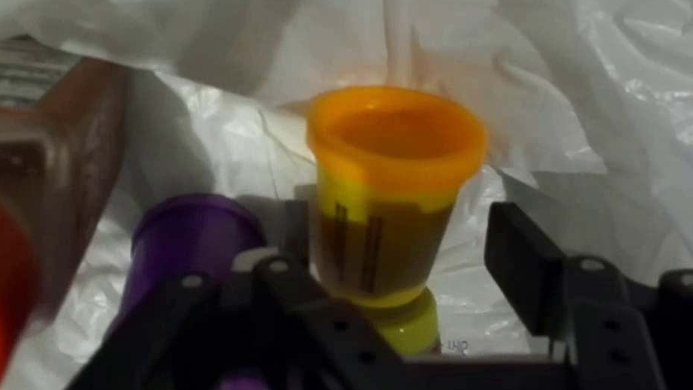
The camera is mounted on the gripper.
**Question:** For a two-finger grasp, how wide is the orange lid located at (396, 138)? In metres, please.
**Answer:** approx. 0.047 metres

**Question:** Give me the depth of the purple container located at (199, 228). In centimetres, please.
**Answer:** approx. 16.5 centimetres

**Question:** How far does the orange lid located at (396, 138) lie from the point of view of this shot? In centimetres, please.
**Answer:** approx. 15.1 centimetres

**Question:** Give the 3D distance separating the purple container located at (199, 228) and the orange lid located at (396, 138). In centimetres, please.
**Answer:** approx. 6.4 centimetres

